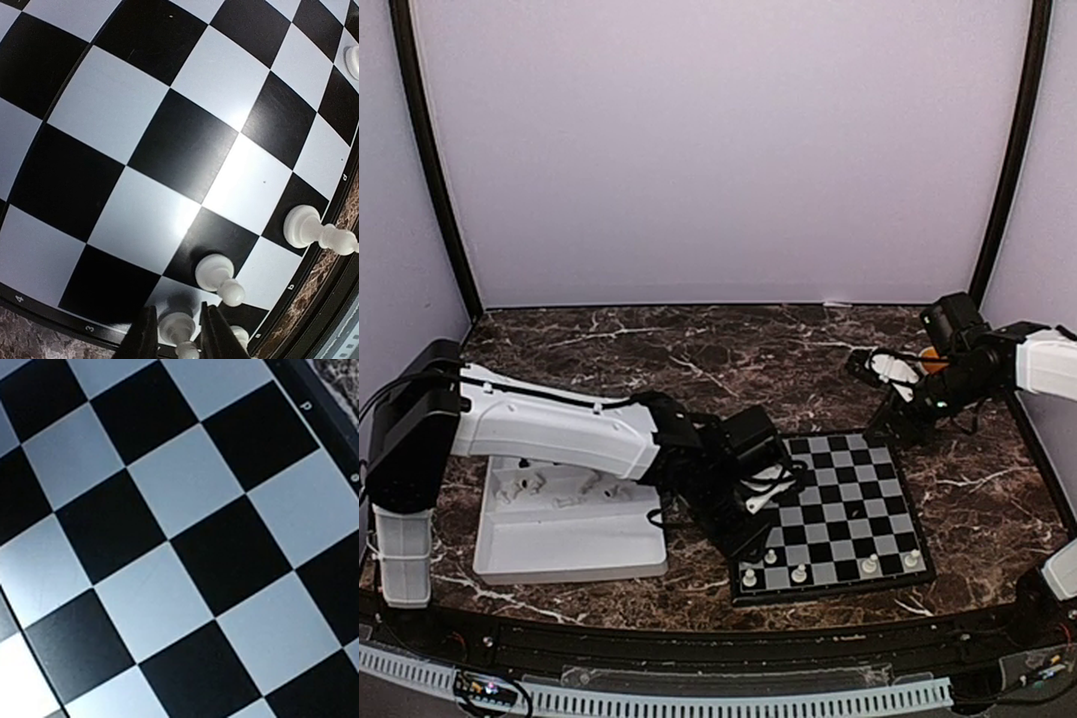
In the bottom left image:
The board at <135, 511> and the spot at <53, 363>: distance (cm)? 7.2 centimeters
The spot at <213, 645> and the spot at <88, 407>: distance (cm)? 10.0 centimeters
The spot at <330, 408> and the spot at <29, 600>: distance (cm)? 13.0 centimeters
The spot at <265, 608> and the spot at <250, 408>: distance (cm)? 7.2 centimeters
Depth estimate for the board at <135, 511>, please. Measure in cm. 19.9 centimeters
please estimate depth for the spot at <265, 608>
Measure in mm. 186 millimeters
